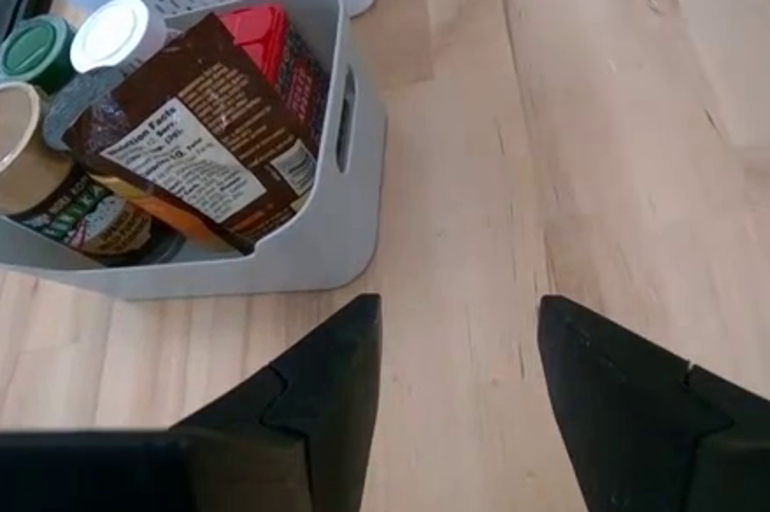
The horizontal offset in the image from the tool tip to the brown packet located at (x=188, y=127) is 11 centimetres left.
